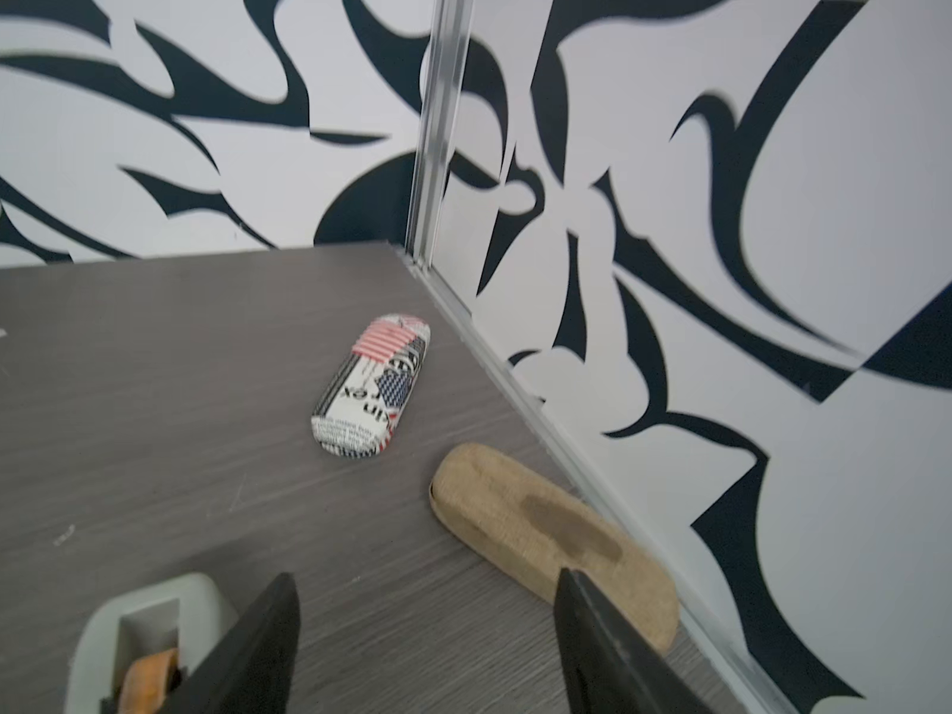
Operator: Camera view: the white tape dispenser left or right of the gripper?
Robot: left
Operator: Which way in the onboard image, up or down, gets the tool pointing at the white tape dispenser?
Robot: down
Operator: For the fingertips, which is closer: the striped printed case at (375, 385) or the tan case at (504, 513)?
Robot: tan case
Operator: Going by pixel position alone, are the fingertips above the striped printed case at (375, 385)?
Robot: no
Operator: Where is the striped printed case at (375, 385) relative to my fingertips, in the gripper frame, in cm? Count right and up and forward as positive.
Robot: [-5.1, -6.7, 20.5]
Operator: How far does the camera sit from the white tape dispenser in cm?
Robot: 17.0
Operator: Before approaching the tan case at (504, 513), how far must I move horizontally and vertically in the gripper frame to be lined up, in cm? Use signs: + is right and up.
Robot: [4.1, -10.7]
